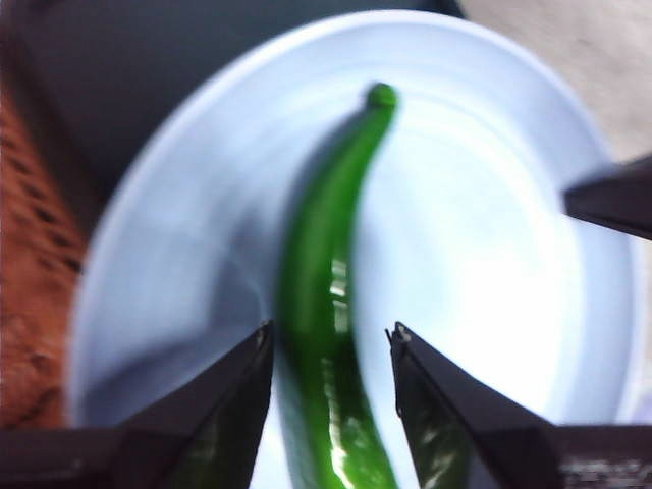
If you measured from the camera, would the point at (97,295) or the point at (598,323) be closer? the point at (97,295)
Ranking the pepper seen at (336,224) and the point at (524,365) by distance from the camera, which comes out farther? the point at (524,365)
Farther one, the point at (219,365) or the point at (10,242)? the point at (10,242)
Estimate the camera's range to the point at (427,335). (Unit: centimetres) about 19.2 centimetres
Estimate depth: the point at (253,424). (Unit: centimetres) about 10.8 centimetres
